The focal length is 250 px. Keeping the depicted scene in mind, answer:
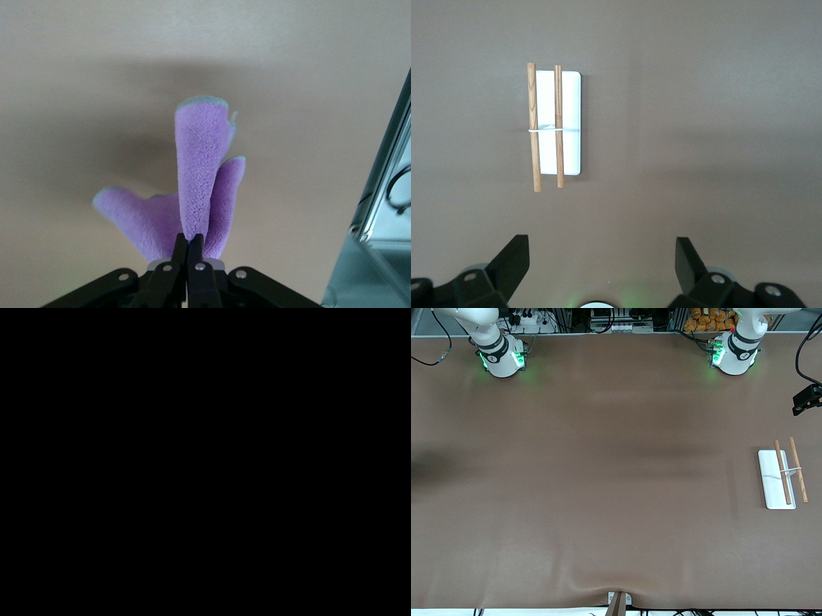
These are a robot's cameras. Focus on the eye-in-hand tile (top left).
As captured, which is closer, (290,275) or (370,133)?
(370,133)

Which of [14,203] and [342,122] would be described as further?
[14,203]

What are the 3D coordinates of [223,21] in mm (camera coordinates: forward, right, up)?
(304, 21, 165)

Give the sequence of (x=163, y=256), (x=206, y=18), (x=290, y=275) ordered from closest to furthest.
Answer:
(x=163, y=256) < (x=206, y=18) < (x=290, y=275)

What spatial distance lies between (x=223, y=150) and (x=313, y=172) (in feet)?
0.874

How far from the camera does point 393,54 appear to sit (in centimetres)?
32.4

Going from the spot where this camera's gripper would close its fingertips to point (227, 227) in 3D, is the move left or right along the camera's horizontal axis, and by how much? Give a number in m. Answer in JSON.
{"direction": "right", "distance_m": 0.026}

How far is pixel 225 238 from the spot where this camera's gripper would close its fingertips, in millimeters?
34

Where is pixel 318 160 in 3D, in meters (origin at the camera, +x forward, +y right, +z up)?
(0.382, 0.172, -0.009)

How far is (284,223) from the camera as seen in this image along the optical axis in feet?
1.404

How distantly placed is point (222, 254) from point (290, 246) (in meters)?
0.124

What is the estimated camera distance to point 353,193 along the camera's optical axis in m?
0.407

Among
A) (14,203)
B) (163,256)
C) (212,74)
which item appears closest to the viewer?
(163,256)

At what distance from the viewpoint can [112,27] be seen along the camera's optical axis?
30.2 cm

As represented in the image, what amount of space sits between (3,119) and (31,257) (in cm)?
25.6

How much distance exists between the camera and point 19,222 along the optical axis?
411 millimetres

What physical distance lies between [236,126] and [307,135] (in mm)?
106

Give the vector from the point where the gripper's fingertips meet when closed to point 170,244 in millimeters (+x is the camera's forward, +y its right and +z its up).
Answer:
(-4, -12, 2)

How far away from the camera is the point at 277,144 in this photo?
0.370m

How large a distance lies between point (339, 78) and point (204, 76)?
0.183m

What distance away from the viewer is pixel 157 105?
343mm

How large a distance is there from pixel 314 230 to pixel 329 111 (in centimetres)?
21.4

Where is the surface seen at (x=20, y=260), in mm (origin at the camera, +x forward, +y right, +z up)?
(444, -335, -190)

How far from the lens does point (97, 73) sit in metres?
0.323

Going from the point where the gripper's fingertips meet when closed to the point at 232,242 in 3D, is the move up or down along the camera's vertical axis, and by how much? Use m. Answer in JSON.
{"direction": "down", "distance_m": 0.097}

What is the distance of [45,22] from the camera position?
0.977 ft

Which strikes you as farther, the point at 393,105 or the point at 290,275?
the point at 290,275
